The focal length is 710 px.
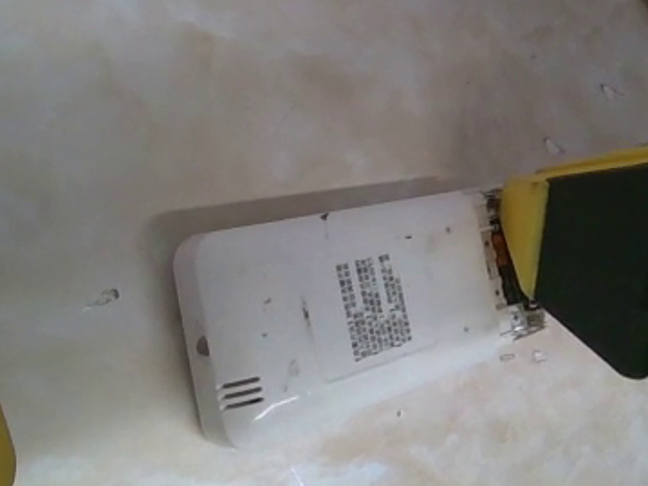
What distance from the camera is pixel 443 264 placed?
20.9cm

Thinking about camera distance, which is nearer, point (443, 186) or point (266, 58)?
point (266, 58)

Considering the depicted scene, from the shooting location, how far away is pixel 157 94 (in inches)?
7.29

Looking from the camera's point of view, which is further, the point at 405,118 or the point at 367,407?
the point at 405,118

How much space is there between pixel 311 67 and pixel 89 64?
0.067 meters

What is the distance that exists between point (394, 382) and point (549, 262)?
0.178 feet

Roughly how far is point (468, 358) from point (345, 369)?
4.5 centimetres

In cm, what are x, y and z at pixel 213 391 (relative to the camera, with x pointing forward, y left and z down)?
(16.8, 2.5, 3.4)

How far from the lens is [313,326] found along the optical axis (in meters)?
0.181

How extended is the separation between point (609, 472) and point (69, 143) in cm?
22.0

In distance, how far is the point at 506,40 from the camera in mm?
265

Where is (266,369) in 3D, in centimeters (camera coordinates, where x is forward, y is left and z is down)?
(17.3, 1.3, 3.0)

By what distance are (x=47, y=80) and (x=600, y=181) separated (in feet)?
0.458

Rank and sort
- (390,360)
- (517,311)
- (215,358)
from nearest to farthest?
(215,358) < (390,360) < (517,311)

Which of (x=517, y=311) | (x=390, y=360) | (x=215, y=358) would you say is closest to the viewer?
(x=215, y=358)

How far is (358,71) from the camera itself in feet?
0.733

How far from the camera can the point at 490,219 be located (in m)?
0.223

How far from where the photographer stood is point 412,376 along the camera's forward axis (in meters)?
0.198

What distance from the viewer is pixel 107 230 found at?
0.175m

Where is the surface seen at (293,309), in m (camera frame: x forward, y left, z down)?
(0.179, 0.007, 0.016)

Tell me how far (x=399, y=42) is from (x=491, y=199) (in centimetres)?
6.1

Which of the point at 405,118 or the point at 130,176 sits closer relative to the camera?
the point at 130,176

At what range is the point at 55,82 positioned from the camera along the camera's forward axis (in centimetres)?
17.1
